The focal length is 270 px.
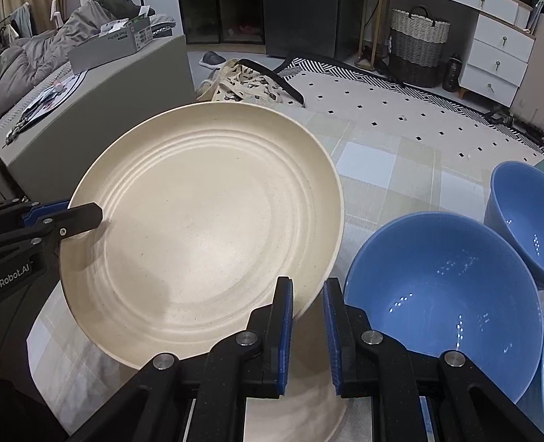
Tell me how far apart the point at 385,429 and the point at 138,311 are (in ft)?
0.535

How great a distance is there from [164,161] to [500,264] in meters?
0.294

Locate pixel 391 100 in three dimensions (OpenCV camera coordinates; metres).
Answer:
(0.570, -0.598, 1.139)

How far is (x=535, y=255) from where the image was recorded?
8.13 inches

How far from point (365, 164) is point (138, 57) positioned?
0.450 meters

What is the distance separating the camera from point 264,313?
3.79 inches

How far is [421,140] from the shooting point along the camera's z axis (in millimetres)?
937

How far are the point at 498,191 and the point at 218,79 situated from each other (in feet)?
3.686

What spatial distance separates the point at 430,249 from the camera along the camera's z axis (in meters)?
0.197

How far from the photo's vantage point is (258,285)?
15.7cm

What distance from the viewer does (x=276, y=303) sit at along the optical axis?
0.100 metres

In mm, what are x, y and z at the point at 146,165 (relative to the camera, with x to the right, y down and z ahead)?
(-106, -46, 206)

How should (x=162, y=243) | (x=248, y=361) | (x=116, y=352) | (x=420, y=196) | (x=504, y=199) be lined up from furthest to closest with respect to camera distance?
(x=420, y=196), (x=504, y=199), (x=162, y=243), (x=116, y=352), (x=248, y=361)

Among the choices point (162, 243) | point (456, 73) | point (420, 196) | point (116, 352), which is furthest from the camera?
point (456, 73)

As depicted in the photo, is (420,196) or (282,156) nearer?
(282,156)

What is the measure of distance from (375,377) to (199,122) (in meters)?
0.207

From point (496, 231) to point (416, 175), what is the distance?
0.161 m

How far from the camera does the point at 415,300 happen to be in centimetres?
20.7

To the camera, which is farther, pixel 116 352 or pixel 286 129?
pixel 286 129

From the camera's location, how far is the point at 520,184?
224mm

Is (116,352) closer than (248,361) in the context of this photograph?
No

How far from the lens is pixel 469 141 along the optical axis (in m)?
0.933

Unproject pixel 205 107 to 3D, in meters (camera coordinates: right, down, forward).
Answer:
(-0.055, -0.089, 0.197)
